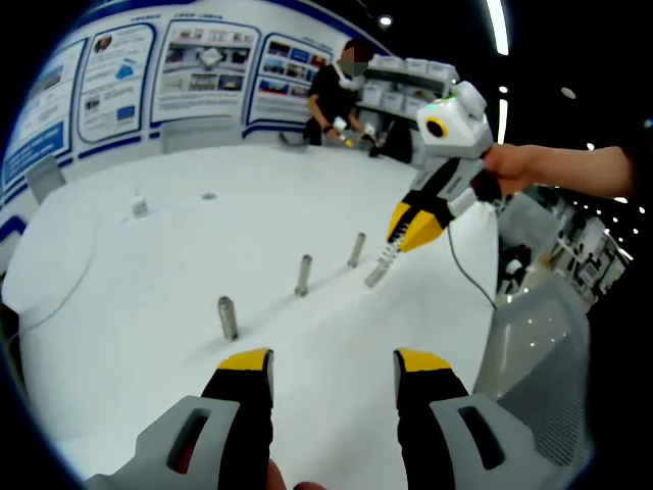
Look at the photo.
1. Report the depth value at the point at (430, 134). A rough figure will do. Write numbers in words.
twenty centimetres
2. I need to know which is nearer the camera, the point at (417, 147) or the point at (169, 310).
the point at (169, 310)
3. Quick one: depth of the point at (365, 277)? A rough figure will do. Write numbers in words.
thirty-three centimetres
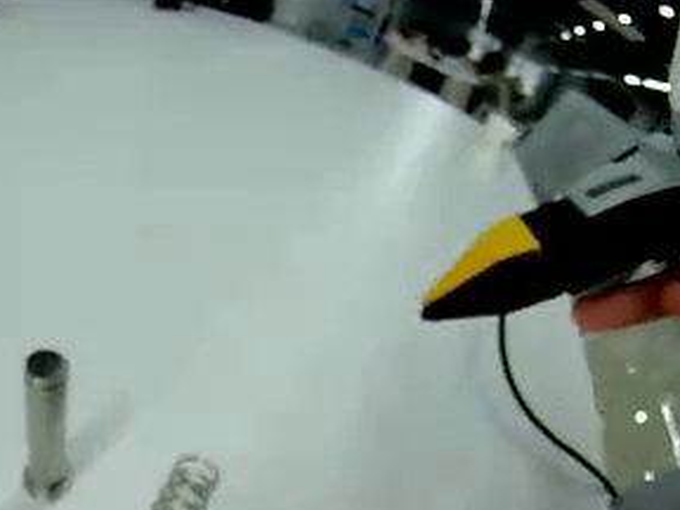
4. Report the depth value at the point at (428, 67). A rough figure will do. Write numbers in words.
five hundred thirty-nine centimetres
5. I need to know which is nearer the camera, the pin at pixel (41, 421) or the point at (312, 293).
the pin at pixel (41, 421)
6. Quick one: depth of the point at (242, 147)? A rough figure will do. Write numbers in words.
forty-four centimetres
